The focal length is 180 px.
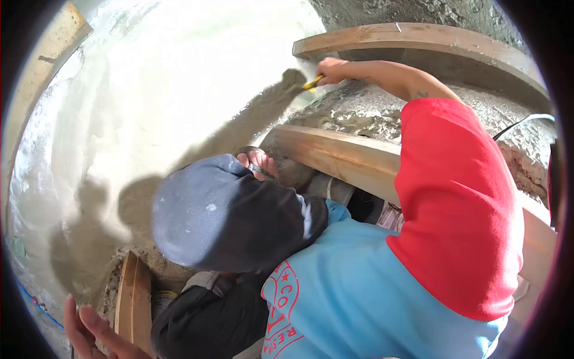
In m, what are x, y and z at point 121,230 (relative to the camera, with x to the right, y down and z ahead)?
(-0.543, 0.154, 0.435)

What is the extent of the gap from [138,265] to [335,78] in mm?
849

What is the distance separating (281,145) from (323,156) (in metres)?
0.215

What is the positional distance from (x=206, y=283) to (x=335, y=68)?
567mm

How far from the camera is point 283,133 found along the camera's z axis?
55.8 centimetres

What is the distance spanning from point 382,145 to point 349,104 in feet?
0.798

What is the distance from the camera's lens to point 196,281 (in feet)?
0.980

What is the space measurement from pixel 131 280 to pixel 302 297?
21.30 inches

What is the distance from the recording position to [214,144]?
53.3cm

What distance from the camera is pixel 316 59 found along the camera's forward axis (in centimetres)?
57.1

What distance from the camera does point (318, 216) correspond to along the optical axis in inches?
13.57

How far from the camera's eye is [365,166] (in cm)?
32.9

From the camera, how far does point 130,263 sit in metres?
0.414

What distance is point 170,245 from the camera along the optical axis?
5.87 inches

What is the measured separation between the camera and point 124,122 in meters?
0.439

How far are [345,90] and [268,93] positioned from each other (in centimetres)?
28.2

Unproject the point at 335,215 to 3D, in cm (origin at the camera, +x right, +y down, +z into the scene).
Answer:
(13.0, 7.0, 41.8)

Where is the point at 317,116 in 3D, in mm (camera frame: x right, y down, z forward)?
(109, -205, 514)
